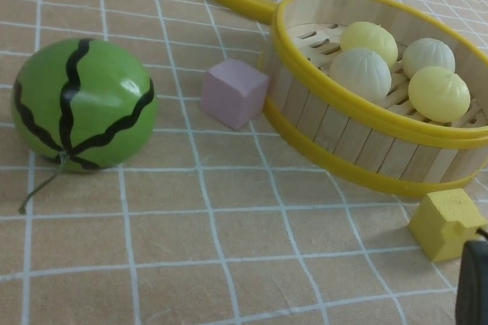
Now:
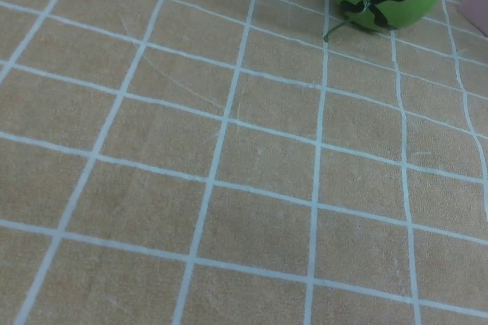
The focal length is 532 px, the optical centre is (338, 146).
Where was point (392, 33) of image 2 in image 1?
[119, 164]
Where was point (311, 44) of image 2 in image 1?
[9, 216]
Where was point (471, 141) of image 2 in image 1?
[220, 272]
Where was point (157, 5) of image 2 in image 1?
out of view
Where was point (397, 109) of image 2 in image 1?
[125, 267]
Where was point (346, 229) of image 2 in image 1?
out of view
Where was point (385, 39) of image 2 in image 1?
[110, 174]
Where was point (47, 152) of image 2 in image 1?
out of view
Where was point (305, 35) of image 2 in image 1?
[1, 206]
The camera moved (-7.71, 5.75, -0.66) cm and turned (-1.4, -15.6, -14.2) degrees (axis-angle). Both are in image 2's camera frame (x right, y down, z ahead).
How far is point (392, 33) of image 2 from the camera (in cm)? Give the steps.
In image 1: (119, 164)
Lens distortion: small
Without the rotation = (119, 164) rotated by (1.4, 15.6, 14.2) degrees = (277, 117)
Shift in x = 277 - 392 = -115 px
Pixels from centre = 277 - 338 = -61 px
Depth = (focal length * move right - pixels from centre * move ahead) / shift = (532 * (-7.71) - (-61) * (-0.66)) / (-115) = (-4101.72 - 40.26) / (-115) = -4141.98 / (-115) = 36.0 cm
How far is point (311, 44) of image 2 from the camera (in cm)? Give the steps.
In image 1: (9, 216)
Lens distortion: small
Without the rotation = (9, 216) rotated by (1.4, 15.6, 14.2) degrees = (179, 139)
Shift in x = 179 - 311 = -132 px
Pixels from centre = 179 - 338 = -159 px
Depth = (focal length * move right - pixels from centre * move ahead) / shift = (532 * (-7.71) - (-159) * (-0.66)) / (-132) = (-4101.72 - 104.94) / (-132) = -4206.66 / (-132) = 31.9 cm
